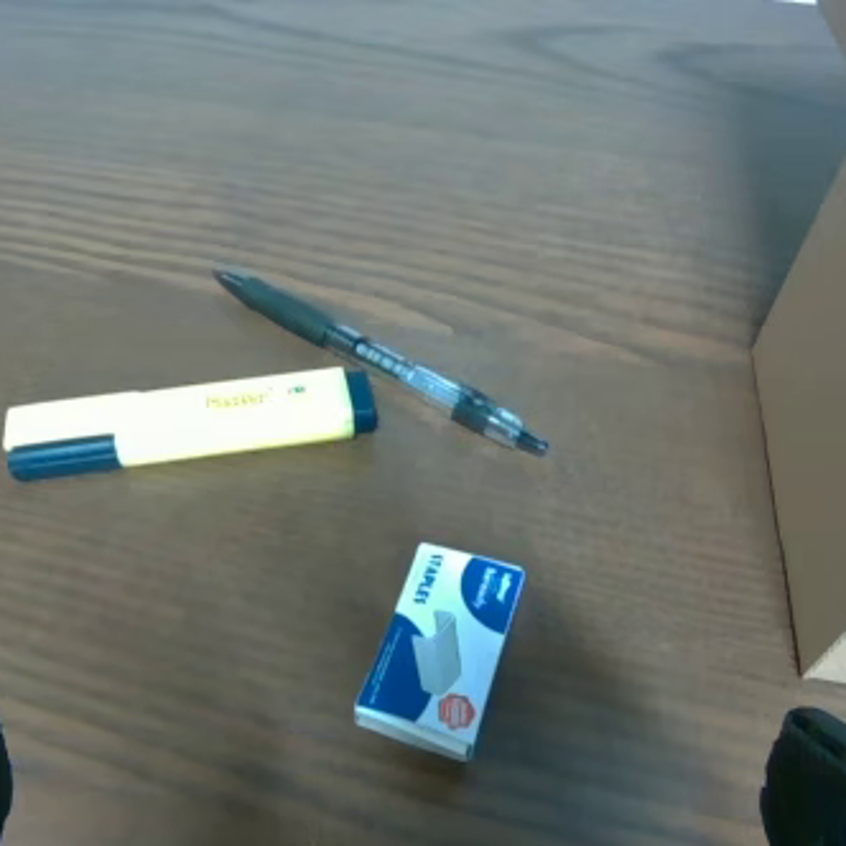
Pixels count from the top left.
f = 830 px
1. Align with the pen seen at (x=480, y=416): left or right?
right
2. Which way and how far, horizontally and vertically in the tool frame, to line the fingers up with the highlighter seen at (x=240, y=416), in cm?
left by 4.4 cm; down by 3.2 cm
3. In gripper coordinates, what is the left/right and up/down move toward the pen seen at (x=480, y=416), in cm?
right by 3.4 cm; down by 3.7 cm
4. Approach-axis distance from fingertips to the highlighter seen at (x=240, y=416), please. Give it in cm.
17.3 cm
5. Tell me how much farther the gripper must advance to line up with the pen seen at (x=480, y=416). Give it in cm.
18.4 cm
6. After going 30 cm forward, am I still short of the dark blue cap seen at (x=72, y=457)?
no
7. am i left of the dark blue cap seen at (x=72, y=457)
no
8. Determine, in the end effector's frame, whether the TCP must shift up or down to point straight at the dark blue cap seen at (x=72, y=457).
down
